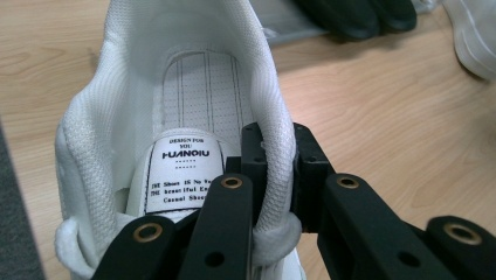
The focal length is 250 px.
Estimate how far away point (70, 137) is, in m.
0.081
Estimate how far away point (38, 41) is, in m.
0.216
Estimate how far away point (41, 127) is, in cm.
19.2
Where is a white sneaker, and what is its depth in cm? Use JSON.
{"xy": [183, 84], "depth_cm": 17.3}
